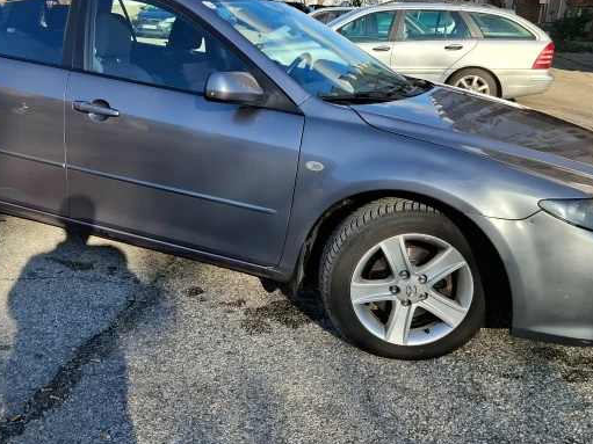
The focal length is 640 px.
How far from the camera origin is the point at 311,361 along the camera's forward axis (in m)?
3.04

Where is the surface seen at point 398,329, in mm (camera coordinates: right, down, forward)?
(457, 486, 3035)

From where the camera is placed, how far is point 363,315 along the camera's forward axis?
3050 mm

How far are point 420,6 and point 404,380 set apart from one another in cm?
783

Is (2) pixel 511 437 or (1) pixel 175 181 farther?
(1) pixel 175 181

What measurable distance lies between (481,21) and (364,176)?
24.6 feet

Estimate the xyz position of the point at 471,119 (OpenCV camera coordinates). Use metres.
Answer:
(0.86, -0.51, 3.28)

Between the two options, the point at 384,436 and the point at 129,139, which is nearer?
the point at 384,436

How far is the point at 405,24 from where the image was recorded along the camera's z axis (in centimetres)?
948

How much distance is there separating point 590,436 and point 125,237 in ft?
7.55

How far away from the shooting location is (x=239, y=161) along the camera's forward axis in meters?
3.04

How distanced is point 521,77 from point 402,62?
1.71 m

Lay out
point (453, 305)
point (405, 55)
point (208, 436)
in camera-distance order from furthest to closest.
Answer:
point (405, 55) > point (453, 305) > point (208, 436)

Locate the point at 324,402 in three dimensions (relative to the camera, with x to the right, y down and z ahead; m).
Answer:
(0.11, 0.74, 2.75)

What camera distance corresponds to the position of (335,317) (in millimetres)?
3077

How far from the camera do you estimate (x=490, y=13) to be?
9.51 m

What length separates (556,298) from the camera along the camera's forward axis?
283 centimetres

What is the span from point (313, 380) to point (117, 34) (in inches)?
81.4

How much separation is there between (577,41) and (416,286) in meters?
30.2

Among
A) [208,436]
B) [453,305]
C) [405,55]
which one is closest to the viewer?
[208,436]

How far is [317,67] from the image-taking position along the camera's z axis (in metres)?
3.44

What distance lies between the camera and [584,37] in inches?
1169
